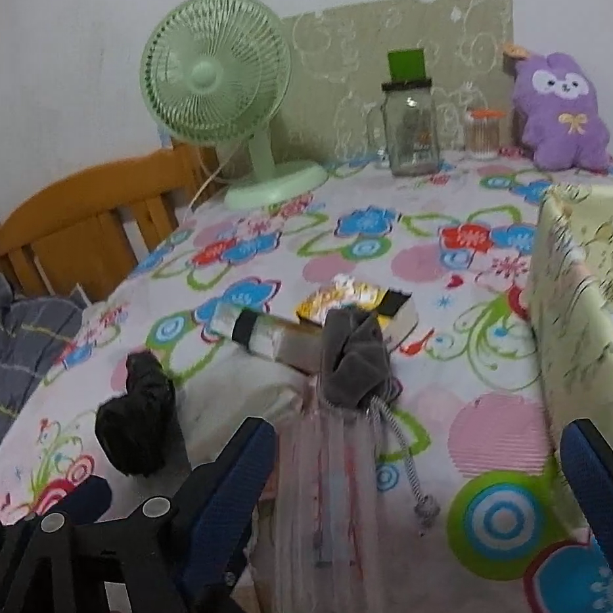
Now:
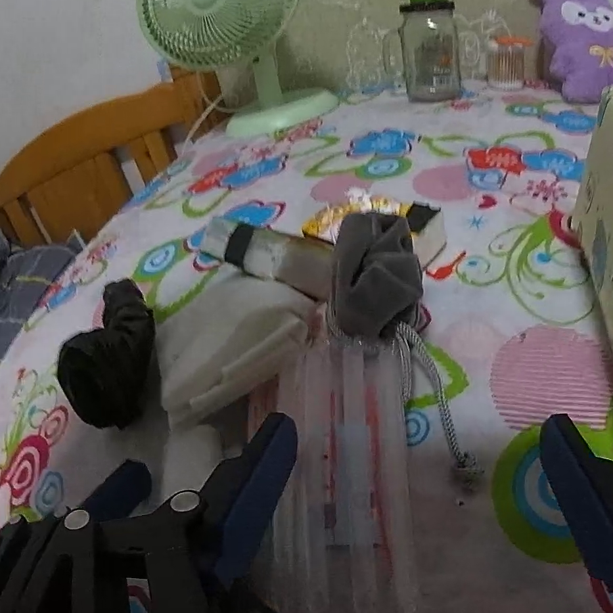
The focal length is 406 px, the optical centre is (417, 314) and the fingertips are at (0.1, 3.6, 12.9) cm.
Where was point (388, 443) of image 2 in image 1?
[363, 488]
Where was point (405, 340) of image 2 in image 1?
[377, 410]
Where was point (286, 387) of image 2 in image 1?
[285, 446]
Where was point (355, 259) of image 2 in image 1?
[336, 347]
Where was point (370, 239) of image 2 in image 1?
[348, 331]
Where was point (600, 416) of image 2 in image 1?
[538, 465]
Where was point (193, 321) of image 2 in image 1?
[208, 390]
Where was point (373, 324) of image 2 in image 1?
[351, 398]
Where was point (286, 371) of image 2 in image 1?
[285, 434]
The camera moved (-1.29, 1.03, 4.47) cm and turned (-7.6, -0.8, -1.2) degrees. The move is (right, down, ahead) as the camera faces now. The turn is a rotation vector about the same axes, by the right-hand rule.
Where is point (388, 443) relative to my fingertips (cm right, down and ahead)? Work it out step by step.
In image 1: (363, 488)
Lens distortion: too large to triangulate
Depth ≈ 12.7 cm
Right of the camera ≈ -0.9 cm
Down from the camera ≈ 4.2 cm
From the fingertips = (right, down, depth) - fingertips = (-0.9, 4.2, 12.7) - (0.1, 3.6, 12.9) = (-1.0, 0.6, -0.2) cm
Is that point where the fingertips would close? yes
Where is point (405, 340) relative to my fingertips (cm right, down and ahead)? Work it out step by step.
In image 1: (377, 410)
Lens distortion: small
Without the rotation = (377, 410) rotated by (7.6, 0.8, 1.2) degrees = (382, 354)
Disparity in x = 382 - 405 = -23 px
Pixels from centre = 382 - 417 = -35 px
Depth = (focal length × move right - pixels from centre × move ahead) / disparity = (406 × (-1.29) - (-35) × 4.47) / (-23) = (-523.74 - (-156.45)) / (-23) = -367.29 / (-23) = 16.0 cm
Right of the camera = (x - centre x) × depth / focal length = (405 - 417) × 16.0 / 406 = -0.5 cm
Down from the camera = (y - centre y) × depth / focal length = (340 - 314) × 16.0 / 406 = 1.0 cm
From the fingertips = (right, down, depth) - fingertips = (-0.5, 1.0, 16.0) - (0.1, 3.6, 12.9) = (-0.6, -2.6, 3.1) cm
Is that point where the fingertips would close? no
